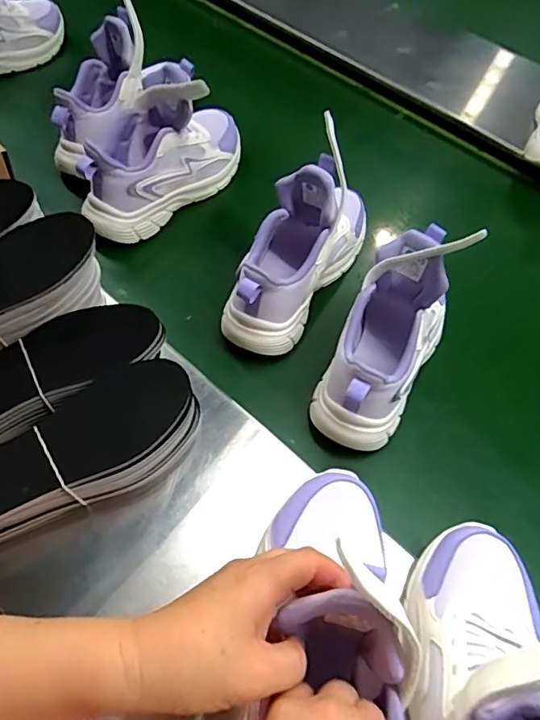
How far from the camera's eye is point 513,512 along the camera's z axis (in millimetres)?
487

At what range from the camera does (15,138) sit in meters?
0.786

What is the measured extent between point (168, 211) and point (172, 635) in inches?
19.32

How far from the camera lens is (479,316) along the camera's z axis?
0.613 m

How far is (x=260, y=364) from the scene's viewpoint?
551 mm

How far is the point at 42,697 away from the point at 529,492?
17.02 inches

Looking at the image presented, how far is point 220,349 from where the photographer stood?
553 mm

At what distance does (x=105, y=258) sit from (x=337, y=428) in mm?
319

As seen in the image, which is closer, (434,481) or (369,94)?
(434,481)

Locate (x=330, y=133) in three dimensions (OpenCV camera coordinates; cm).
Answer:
(5.4, -20.5, 47.9)

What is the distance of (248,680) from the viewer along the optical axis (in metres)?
0.248

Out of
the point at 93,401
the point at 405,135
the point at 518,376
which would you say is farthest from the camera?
the point at 405,135

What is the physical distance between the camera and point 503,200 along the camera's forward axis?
0.740 metres

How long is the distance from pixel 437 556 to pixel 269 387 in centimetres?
22.5

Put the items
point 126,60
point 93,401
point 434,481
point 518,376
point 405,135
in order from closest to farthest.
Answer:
point 93,401, point 434,481, point 518,376, point 126,60, point 405,135

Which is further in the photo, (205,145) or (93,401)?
(205,145)

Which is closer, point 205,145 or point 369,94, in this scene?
point 205,145

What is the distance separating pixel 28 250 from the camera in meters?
0.474

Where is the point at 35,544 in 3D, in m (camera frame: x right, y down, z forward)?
(-0.185, 0.146, 0.420)

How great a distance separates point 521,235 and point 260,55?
53.2cm

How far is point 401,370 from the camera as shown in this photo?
451 mm

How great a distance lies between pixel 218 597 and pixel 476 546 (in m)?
0.210

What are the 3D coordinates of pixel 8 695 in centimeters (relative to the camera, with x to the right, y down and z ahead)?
(-11.6, 14.9, 23.6)
